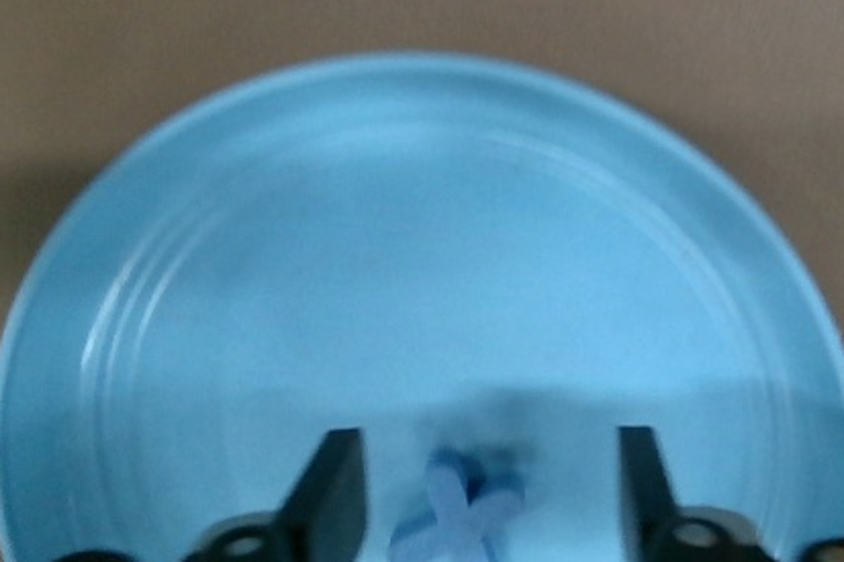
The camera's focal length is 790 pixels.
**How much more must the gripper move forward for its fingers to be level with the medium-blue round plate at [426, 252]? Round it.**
3 cm

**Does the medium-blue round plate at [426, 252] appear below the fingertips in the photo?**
no

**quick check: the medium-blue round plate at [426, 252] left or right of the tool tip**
left

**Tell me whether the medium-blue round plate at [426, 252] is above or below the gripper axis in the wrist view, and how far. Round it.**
up by 4 cm

